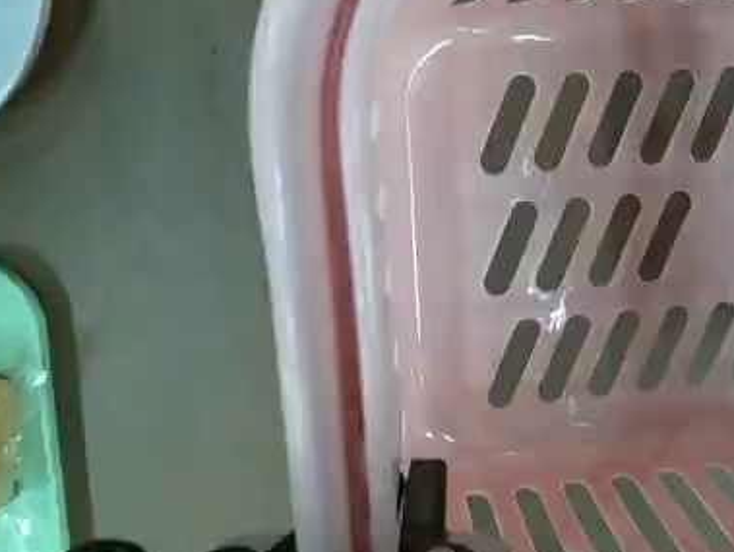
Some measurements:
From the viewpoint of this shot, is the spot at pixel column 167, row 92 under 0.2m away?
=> no
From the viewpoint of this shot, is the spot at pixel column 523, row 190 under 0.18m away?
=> no
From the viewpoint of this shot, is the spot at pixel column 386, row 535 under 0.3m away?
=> yes
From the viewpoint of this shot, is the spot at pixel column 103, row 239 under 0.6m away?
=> yes
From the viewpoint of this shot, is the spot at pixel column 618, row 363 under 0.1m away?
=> no
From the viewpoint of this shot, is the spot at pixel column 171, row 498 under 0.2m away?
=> no
